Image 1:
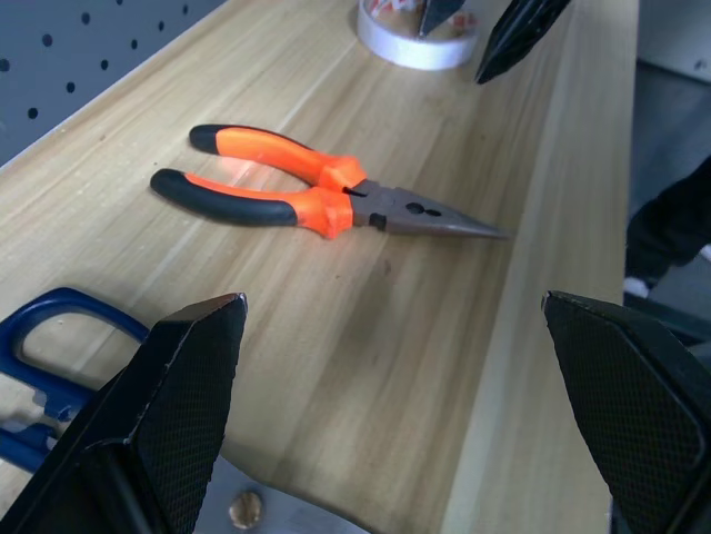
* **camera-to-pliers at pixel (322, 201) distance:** 19.6 centimetres
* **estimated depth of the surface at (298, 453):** 14.9 centimetres
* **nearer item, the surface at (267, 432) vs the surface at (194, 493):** the surface at (194, 493)
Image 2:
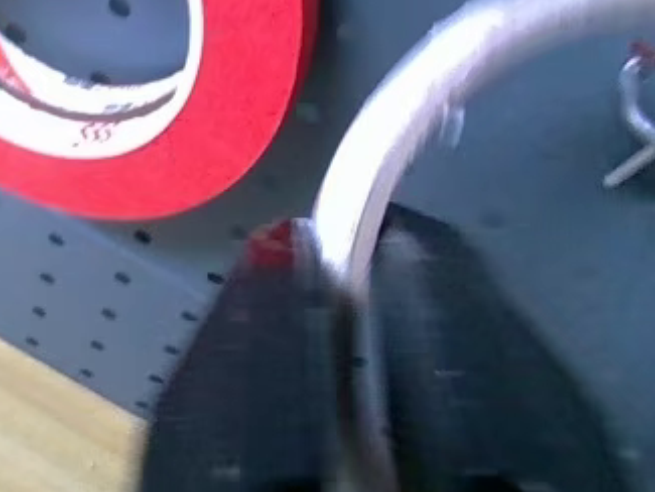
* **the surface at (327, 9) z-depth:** 15.4 centimetres
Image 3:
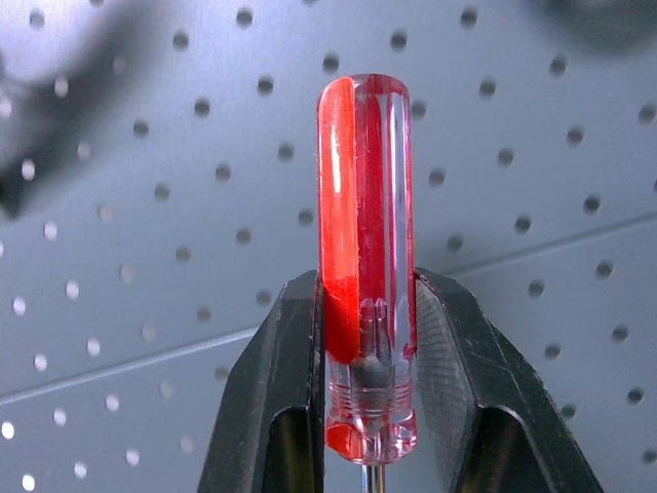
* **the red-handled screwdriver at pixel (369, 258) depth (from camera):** 8.5 centimetres
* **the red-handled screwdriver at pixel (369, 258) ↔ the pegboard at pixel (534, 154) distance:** 9.8 centimetres
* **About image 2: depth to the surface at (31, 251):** 26.0 centimetres
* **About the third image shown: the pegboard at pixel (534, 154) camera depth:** 14.7 centimetres
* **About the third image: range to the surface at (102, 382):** 15.9 centimetres
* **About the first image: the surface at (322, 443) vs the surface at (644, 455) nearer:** the surface at (644, 455)
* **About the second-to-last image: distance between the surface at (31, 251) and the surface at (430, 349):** 22.0 centimetres
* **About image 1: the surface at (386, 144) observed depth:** 23.9 centimetres
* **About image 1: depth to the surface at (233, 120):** 23.9 centimetres
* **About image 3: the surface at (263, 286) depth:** 15.2 centimetres
